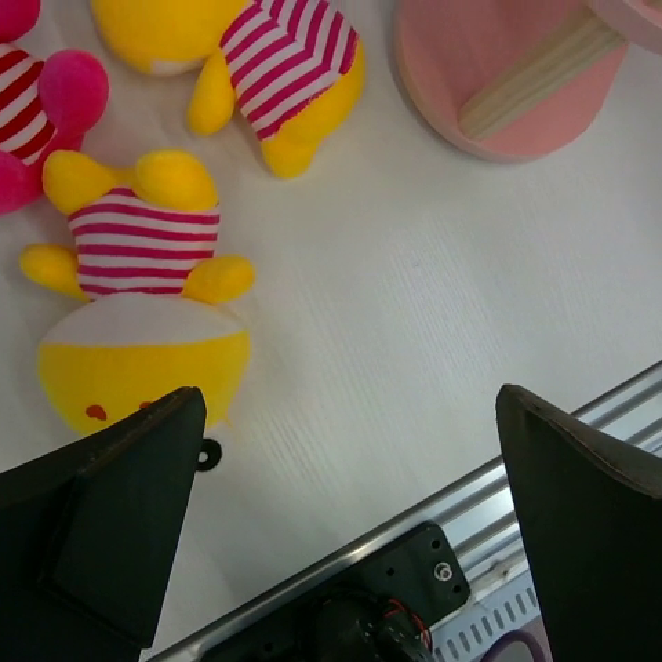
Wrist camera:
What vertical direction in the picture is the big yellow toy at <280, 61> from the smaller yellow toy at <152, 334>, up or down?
up
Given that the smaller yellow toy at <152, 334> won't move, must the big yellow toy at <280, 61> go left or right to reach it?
left
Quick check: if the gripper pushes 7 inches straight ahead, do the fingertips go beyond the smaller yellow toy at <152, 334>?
yes
